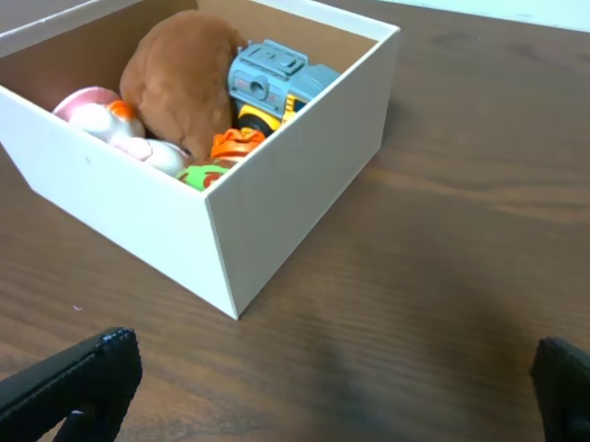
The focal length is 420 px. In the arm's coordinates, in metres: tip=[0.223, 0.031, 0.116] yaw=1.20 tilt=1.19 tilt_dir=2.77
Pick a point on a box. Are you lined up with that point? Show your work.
Box: pixel (233, 228)
Where the gripper would land if it went straight down: below the picture
Error right in the picture ≈ -0.045 m
Error up in the picture ≈ 0.088 m
Picture right, in the arm's axes = (cos(yaw), sin(yaw)) = (cos(1.20), sin(1.20)) = (0.362, 0.932)
Picture up, in the arm's axes = (-sin(yaw), cos(yaw)) = (-0.932, 0.362)
Move = error right · picture right + error up · picture up = -0.045 · (0.362, 0.932) + 0.088 · (-0.932, 0.362) = (-0.098, -0.010) m
New position = tip + move = (0.223, 0.031) + (-0.098, -0.010) = (0.125, 0.021) m
Distance to move = √((-0.098)² + (-0.010)²) = 0.099 m
Lined up (within 0.02 m)? 0.099 ≥ 0.02, so no
